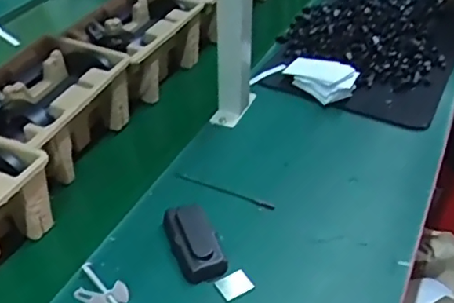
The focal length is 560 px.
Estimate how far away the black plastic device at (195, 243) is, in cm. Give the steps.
Opposite edges: (178, 206), (209, 280)
True size ~ 9.3 cm
Size in the image = sqrt((209 - 178)**2 + (280 - 206)**2) = 80 px
Distance = focal length * true size / size in the image = 560 * 9.3 / 80 = 65.1 cm
